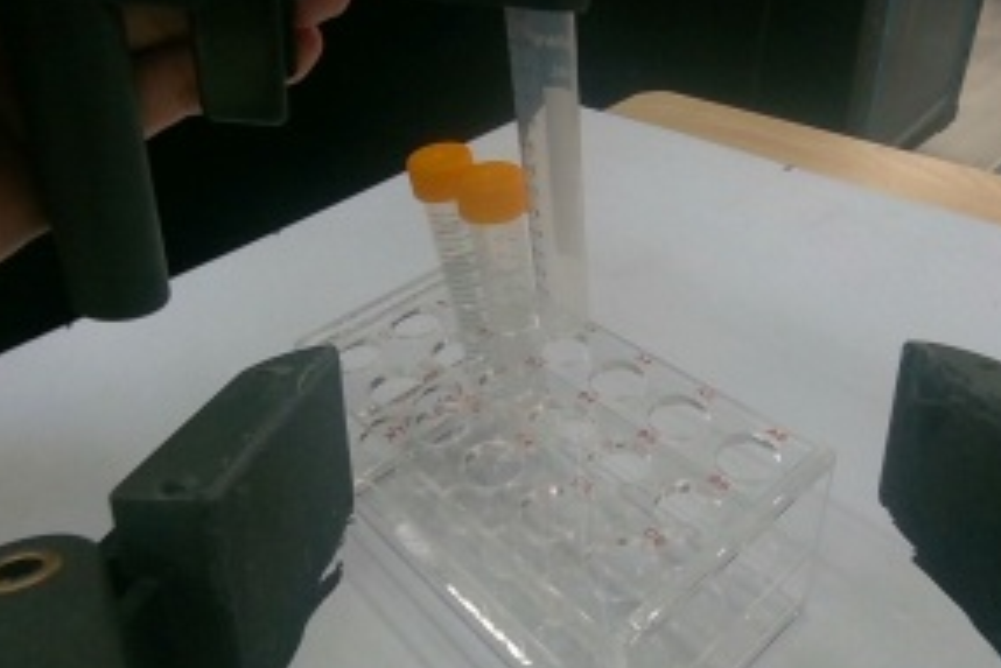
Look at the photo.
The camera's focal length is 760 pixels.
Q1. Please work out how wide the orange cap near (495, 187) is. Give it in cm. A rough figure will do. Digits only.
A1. 2

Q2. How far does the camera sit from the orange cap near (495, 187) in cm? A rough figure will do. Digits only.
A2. 22

